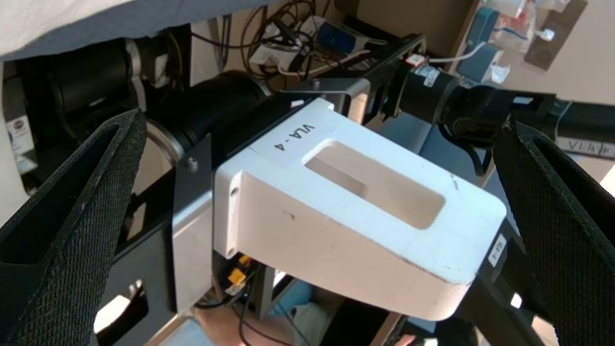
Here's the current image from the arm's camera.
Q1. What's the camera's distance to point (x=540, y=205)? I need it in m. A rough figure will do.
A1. Estimated at 0.11 m.

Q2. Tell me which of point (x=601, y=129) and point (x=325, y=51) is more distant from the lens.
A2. My answer is point (x=325, y=51).

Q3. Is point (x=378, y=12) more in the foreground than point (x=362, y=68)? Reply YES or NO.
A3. NO

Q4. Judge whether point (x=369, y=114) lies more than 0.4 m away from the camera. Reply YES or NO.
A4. YES

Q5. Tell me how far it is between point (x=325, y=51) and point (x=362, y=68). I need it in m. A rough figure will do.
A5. Close to 0.99 m.

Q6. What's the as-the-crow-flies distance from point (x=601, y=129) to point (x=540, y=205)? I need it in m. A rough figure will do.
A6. About 0.57 m.

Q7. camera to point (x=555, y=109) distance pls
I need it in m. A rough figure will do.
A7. Roughly 0.63 m from the viewpoint.

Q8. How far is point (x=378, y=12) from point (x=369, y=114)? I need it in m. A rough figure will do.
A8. It comes to 0.98 m.

